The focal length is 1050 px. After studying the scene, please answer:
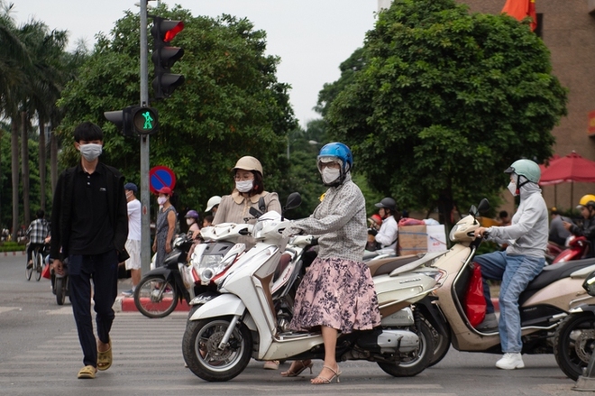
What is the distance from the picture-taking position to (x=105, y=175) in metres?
7.75

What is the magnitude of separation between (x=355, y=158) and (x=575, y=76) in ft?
45.6

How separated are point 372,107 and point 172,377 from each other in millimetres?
19873

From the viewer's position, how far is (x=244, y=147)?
3316 cm

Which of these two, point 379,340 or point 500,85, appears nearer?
point 379,340

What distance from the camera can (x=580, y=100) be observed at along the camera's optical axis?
37.8 meters

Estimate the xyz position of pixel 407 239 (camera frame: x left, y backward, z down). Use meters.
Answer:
(-1.74, -16.45, 0.65)

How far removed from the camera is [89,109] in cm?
3103

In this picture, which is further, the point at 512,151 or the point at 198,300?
the point at 512,151

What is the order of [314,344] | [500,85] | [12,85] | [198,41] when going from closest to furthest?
[314,344], [500,85], [198,41], [12,85]

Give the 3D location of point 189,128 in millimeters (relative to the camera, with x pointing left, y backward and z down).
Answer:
(3079, -29875, -1984)

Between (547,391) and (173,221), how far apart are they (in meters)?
9.47

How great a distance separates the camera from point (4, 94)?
155 ft

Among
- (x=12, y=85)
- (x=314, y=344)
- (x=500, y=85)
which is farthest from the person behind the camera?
(x=12, y=85)

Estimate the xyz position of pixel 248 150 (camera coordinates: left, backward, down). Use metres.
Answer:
(1.56, -33.22, -1.52)

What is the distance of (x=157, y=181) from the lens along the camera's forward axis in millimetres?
17062

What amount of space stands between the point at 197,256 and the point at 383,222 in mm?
8741

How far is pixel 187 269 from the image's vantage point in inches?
346

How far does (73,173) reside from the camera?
769cm

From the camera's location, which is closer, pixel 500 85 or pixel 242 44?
pixel 500 85

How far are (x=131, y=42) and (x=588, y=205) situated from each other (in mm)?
20627

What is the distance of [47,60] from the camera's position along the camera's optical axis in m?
55.2

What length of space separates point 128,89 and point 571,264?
22.7 meters
